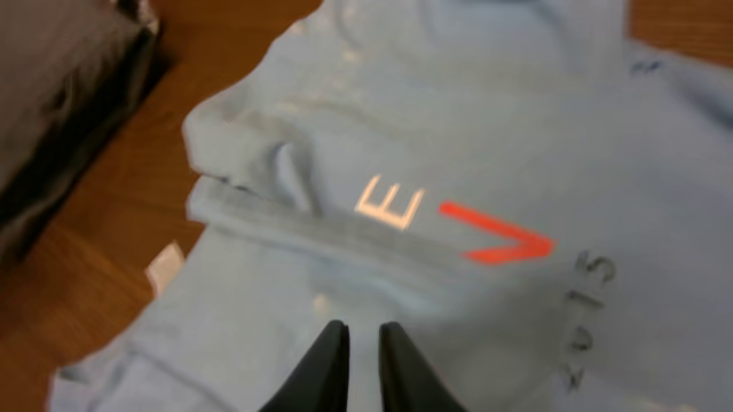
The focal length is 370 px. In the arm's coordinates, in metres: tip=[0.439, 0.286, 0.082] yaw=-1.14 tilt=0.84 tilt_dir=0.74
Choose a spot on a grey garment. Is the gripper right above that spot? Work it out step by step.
Grey garment: pixel (545, 127)
Where the gripper would land: (424, 343)
Gap right in the image ≈ 0.068 m
Gap up in the image ≈ 0.104 m
Image right, in the arm's axes = (cos(yaw), sin(yaw)) = (cos(-1.14), sin(-1.14)) = (0.418, -0.909)
Image up, in the arm's axes = (-sin(yaw), cos(yaw)) = (0.909, 0.418)
Move = gap right × image right + gap up × image up = 0.068 × (0.418, -0.909) + 0.104 × (0.909, 0.418) = (0.123, -0.018) m
Target = tip + move = (0.439, 0.286) + (0.123, -0.018) = (0.562, 0.268) m
Distance to move = √(0.123² + (-0.018)²) = 0.124 m
Lined up (within 0.02 m)? 0.124 ≥ 0.02, so no
